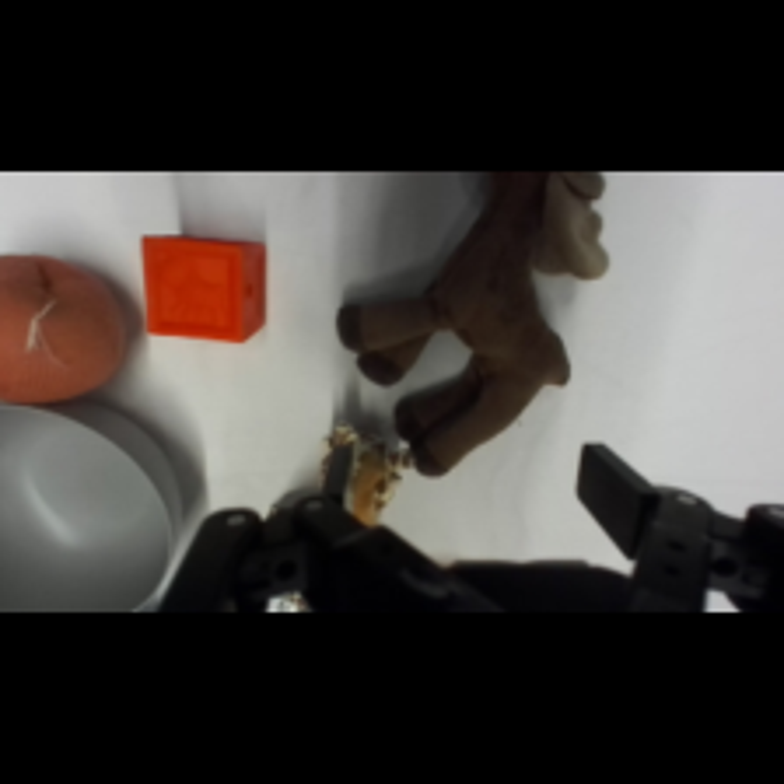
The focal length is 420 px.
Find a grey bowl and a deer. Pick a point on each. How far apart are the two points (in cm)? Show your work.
Grey bowl: pixel (78, 498), depth ≈ 32.9 cm
Deer: pixel (481, 323), depth ≈ 24.6 cm
Offset across the image ≈ 32.0 cm
Depth offset = 32.9 − 24.6 = 8.3 cm
Distance = √(offset across the image² + depth offset²) = √(32.0² + 8.3²) = 33.1 cm
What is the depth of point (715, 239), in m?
0.29
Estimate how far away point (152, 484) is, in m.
0.27
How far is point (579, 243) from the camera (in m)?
0.23
